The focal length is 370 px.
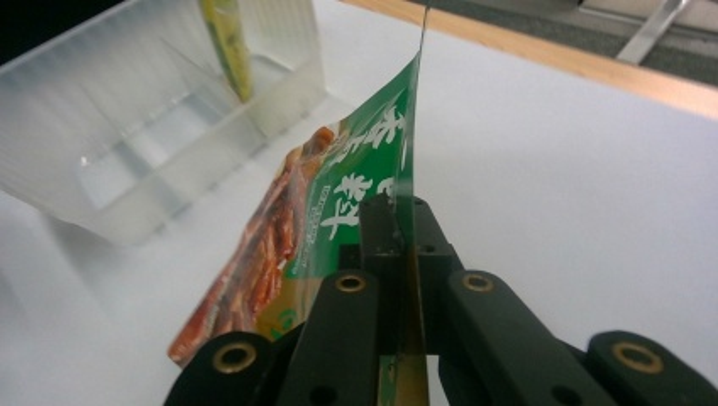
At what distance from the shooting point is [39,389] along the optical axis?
225 millimetres

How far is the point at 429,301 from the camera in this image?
0.080 metres

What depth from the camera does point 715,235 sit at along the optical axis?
21.3cm

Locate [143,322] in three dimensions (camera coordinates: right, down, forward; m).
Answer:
(-0.141, 0.079, 0.240)

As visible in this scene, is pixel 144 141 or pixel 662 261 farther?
pixel 144 141

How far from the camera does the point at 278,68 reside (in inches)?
14.33

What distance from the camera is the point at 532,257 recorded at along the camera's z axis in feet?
0.733

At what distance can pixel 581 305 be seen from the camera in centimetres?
20.4

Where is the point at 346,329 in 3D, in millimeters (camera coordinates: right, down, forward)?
(-2, 21, 60)

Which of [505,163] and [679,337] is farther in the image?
[505,163]

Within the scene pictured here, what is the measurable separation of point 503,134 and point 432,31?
15.3cm

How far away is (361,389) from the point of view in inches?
1.90

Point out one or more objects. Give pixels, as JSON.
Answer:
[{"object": "bag", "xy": [339, 185]}]

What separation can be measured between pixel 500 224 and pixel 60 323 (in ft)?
0.992

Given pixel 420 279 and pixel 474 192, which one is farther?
pixel 474 192

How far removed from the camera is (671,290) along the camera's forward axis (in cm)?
20.0

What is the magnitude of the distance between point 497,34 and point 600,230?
0.249 meters

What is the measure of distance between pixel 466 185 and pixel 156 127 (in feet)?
0.941
